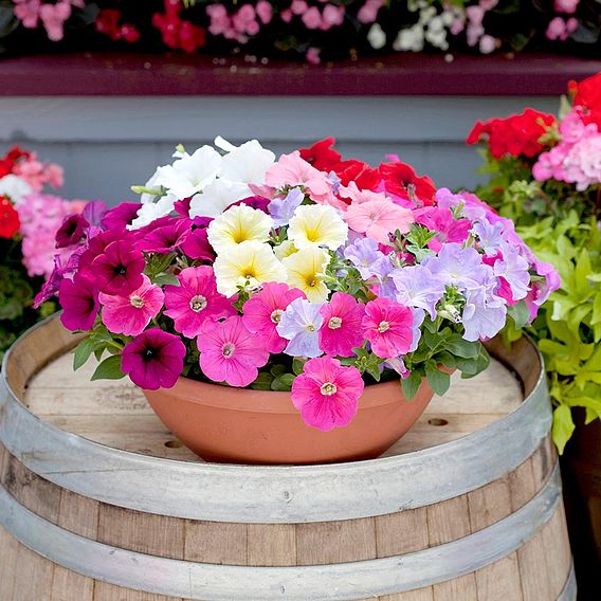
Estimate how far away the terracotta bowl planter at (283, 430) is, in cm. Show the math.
Opposite edges: (143, 394), (432, 396)
Physical span ≈ 28.6 cm
Apparent span = √((432 - 143)² + (396 - 394)²) = 289 px
Focal length ≈ 1520 px
Distance = focal length · physical span / apparent span = 1520 · 28.6 / 289 = 150.4 cm
